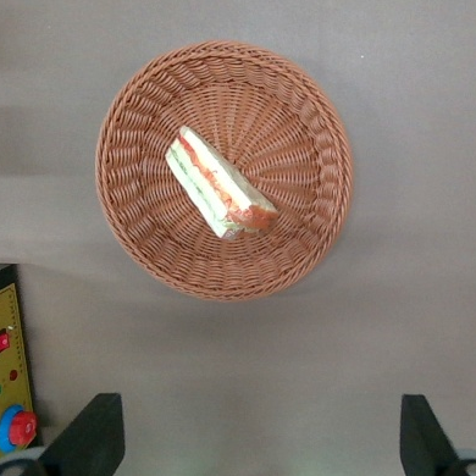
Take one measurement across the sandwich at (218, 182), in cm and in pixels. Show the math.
Physical size ~ 5.7 cm
Edge pixels: (196, 206), (233, 168)
Apparent size = sqrt((233 - 196)**2 + (206 - 168)**2) = 53 px
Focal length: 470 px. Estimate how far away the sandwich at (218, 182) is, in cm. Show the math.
Depth = focal length * physical size / apparent size = 470 * 5.7 / 53 = 50.5 cm
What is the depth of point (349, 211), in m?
0.608
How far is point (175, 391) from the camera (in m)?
0.671
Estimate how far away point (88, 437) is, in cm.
12.4
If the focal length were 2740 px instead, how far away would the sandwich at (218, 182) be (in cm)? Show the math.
Depth = focal length * physical size / apparent size = 2740 * 5.7 / 53 = 294.7 cm
